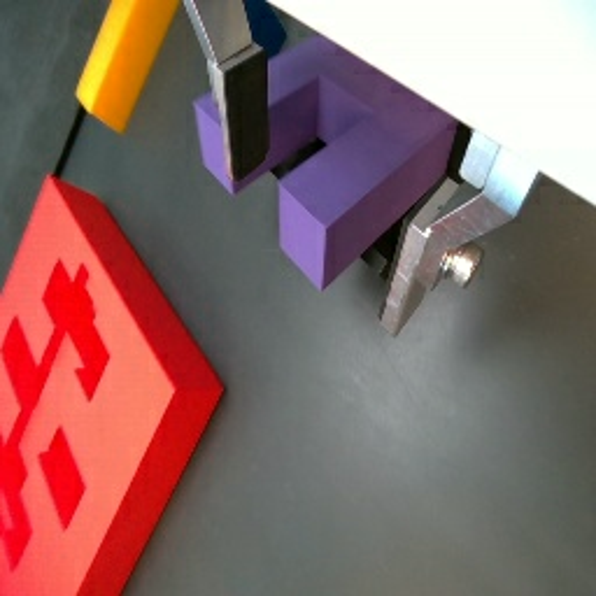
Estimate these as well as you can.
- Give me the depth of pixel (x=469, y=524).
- 0.192 m
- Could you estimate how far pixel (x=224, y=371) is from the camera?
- 0.281 m
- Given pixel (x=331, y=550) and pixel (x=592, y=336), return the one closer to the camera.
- Pixel (x=592, y=336)
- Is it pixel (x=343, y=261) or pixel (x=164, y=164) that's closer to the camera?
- Pixel (x=343, y=261)
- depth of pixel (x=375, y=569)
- 0.212 m
